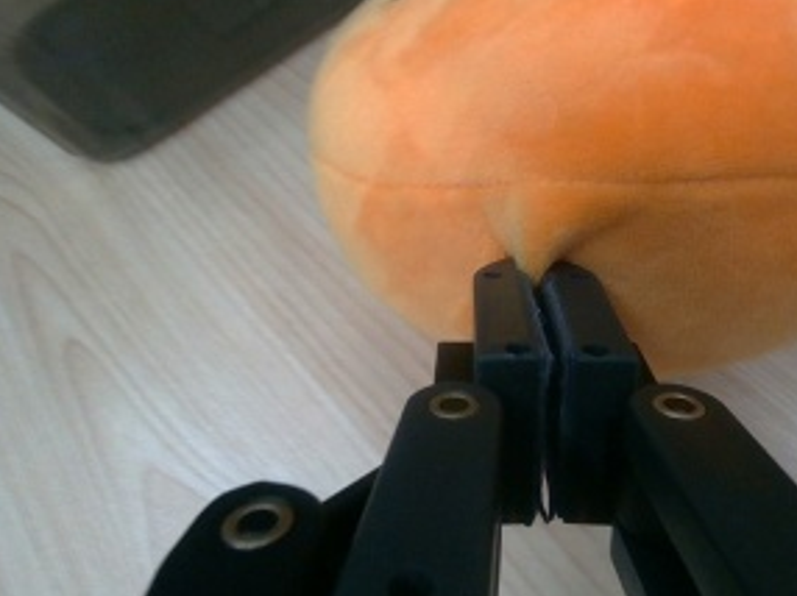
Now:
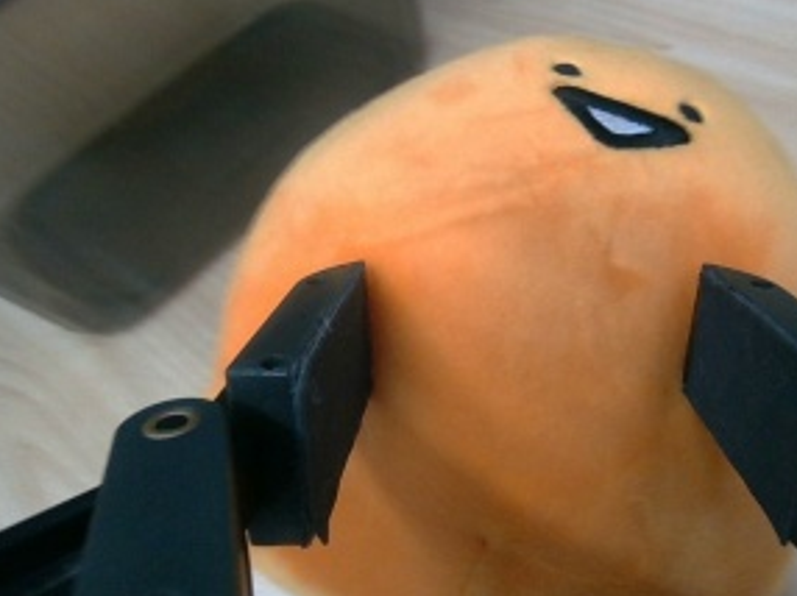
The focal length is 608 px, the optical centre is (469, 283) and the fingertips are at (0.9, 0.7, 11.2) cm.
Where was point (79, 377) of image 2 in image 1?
[75, 198]
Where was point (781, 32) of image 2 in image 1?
out of view
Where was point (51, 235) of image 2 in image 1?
[62, 56]
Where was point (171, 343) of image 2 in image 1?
[165, 180]
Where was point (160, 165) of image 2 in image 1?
[173, 2]
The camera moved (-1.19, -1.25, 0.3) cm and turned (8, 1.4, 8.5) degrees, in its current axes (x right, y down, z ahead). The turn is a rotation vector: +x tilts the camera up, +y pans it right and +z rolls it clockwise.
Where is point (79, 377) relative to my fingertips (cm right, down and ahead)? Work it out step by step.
Match in image 1: (75, 198)
Lens distortion: small
Corrected for the turn = (75, 198) rotated by (-8, -1.4, -8.5) degrees = (53, 343)
Disparity in y = 343 - 377 = -34 px
Pixels from centre = 343 - 283 = 60 px
Depth = (focal length * move down - pixels from centre * move ahead) / disparity = (608 * (-1.25) - 60 * 0.3) / (-34) = (-760 - 18) / (-34) = -778 / (-34) = 22.9 cm
Right of the camera ~ -14.9 cm
Down from the camera ~ 3.6 cm
Offset = (right, down, depth) - fingertips = (-14.9, 3.6, 22.9) - (0.9, 0.7, 11.2) = (-15.8, 2.9, 11.7) cm
Between the fingers? no
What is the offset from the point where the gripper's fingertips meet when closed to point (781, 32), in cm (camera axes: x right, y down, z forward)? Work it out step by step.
Match in image 1: out of view, so can't triangulate
Depth ~ 25.5 cm
Right of the camera ~ 13.2 cm
Down from the camera ~ -10.7 cm
Offset = (right, down, depth) - fingertips = (13.2, -10.7, 25.5) - (0.9, 0.7, 11.2) = (12.3, -11.4, 14.3) cm
Between the fingers? no
